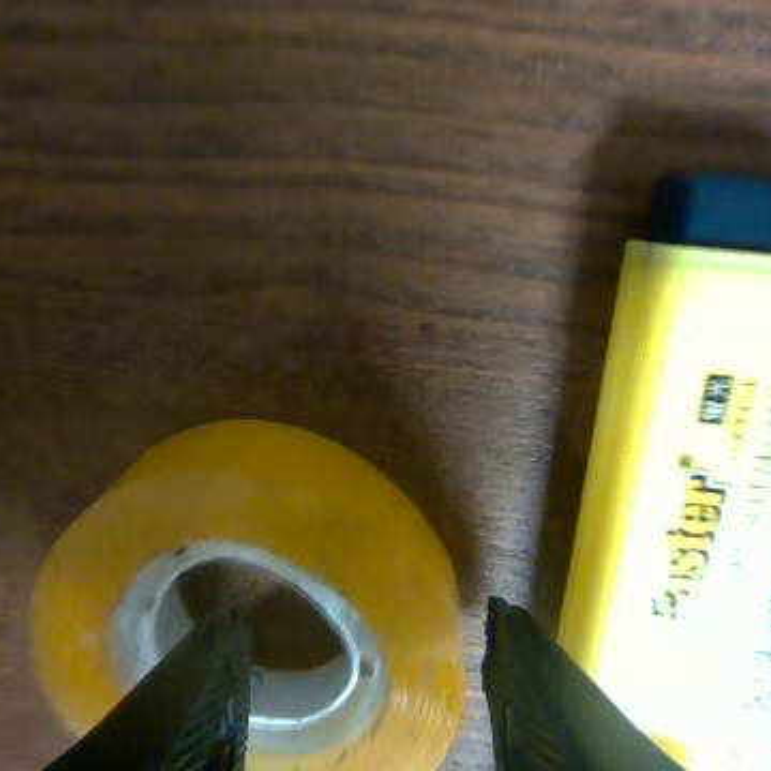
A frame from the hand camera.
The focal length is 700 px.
Input: Estimate the distance between the fingertips and the yellow highlighter near [709, 493]. Answer in a sentence.
Output: Measured at the fingertips, my distance to the yellow highlighter near [709, 493] is 0.048 metres.
Input: How far above or below the gripper's pointing line does the yellow tape roll near [337, 525] sit in the in-hand camera? Answer in a sentence.
Output: In the gripper's own frame, the yellow tape roll near [337, 525]'s up/down displacement from the approach line is 0.020 metres up.
Input: In which direction and by how much should the end effector translate sideways to align with the yellow tape roll near [337, 525]? Answer in a sentence.
Output: The lateral offset of the yellow tape roll near [337, 525] from the gripper fingertips is 0.004 metres to the left.
Input: what is distance of the yellow tape roll near [337, 525] to the camera
Answer in a sentence.
Output: The yellow tape roll near [337, 525] appears at a camera distance of 0.086 metres.
